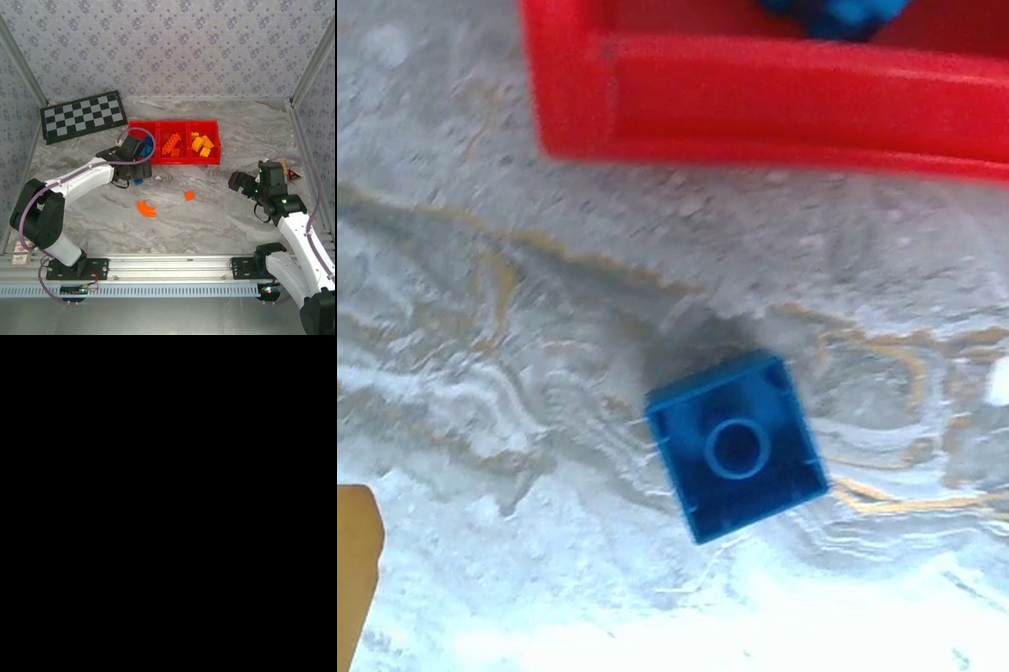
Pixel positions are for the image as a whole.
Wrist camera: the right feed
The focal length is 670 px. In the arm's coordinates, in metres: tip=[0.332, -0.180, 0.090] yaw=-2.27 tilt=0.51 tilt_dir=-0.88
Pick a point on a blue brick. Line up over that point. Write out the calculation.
Blue brick: at (735, 446)
Where the gripper would land: (675, 439)
Offset right in the image ≈ 0.013 m
Offset up in the image ≈ 0.000 m
Image right, in the arm's axes = (cos(yaw), sin(yaw)) = (cos(-2.27), sin(-2.27)) = (-0.644, -0.765)
Image up, in the arm's axes = (-sin(yaw), cos(yaw)) = (0.765, -0.644)
Move = offset right · image right + offset up · image up = 0.013 · (-0.644, -0.765) + 0.000 · (0.765, -0.644) = (-0.008, -0.010) m
New position = tip + move = (0.332, -0.180) + (-0.008, -0.010) = (0.324, -0.190) m
Distance to move = √((-0.008)² + (-0.010)²) = 0.013 m
Already lined up (within 0.02 m)? 0.013 < 0.02, so yes
